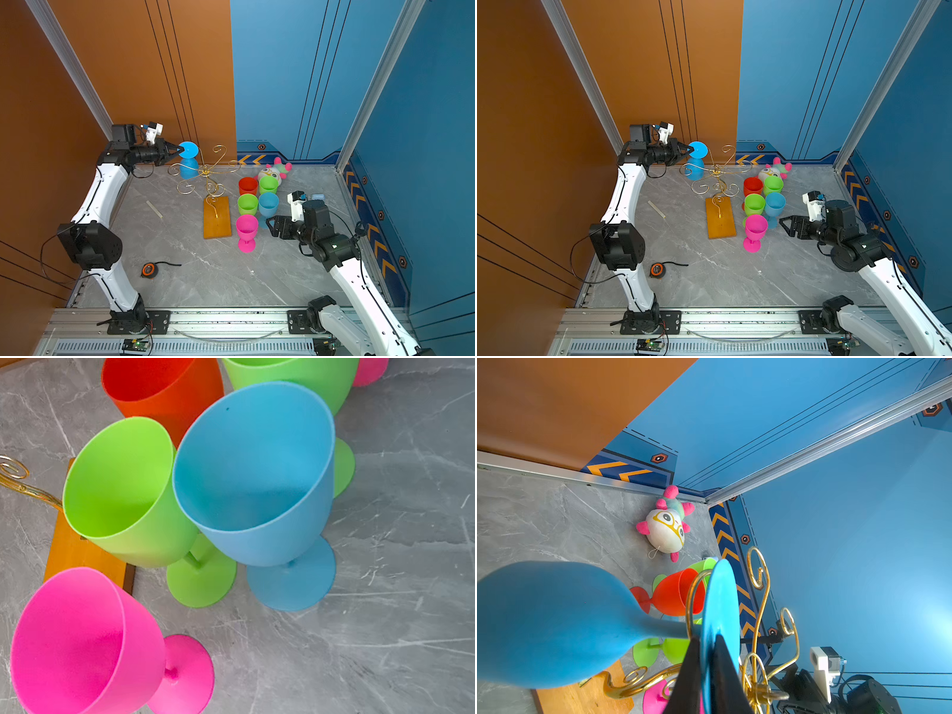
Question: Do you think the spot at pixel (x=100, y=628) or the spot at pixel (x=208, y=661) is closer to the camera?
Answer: The spot at pixel (x=100, y=628)

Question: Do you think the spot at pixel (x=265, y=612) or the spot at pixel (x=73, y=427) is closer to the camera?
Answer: The spot at pixel (x=265, y=612)

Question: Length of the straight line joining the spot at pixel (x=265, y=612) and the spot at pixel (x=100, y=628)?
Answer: 149 mm

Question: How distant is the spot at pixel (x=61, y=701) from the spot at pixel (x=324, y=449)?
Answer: 207 mm

